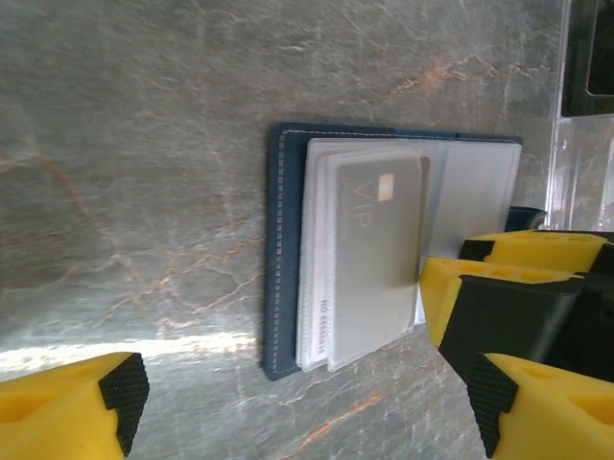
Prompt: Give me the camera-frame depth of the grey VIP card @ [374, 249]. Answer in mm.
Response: It's about 162 millimetres away.

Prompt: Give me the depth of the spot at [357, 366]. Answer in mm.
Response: It's about 194 millimetres away.

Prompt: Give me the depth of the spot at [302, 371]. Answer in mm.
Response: It's about 173 millimetres away.

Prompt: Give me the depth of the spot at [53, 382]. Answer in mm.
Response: It's about 73 millimetres away.

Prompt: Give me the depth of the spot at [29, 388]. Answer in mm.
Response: It's about 71 millimetres away.

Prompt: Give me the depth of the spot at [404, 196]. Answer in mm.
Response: It's about 165 millimetres away.

